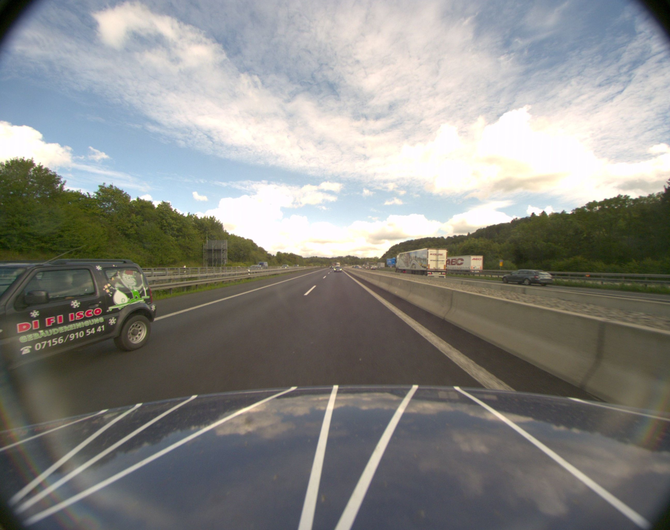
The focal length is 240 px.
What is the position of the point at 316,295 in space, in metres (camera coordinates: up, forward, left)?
(-1.58, 13.24, 1.10)

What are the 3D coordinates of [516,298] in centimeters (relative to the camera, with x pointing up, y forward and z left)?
(-90, 691, -529)

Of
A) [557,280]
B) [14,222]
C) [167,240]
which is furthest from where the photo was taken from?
[167,240]

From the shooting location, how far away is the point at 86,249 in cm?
2895

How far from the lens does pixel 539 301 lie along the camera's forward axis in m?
6.37

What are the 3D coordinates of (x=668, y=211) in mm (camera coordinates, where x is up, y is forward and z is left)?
(10743, 44788, -63252)

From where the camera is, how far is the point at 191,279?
16.4 metres

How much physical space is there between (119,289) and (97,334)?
0.86 m

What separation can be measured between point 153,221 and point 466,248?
244ft

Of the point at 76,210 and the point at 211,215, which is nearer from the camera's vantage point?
the point at 76,210

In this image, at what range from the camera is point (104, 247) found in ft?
106

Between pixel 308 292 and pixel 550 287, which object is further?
pixel 550 287

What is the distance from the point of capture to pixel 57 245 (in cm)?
2774

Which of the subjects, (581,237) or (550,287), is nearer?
(550,287)

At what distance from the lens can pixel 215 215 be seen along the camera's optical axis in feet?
212

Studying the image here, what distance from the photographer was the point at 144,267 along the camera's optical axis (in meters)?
36.8

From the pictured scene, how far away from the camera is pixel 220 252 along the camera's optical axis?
5655 centimetres

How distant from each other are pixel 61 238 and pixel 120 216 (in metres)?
9.35

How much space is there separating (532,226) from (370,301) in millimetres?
75364

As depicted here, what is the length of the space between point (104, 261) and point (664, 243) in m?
95.7

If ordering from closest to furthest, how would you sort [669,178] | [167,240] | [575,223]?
[167,240] < [669,178] < [575,223]

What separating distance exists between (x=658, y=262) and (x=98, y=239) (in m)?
85.6

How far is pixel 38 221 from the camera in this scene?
24.8 metres
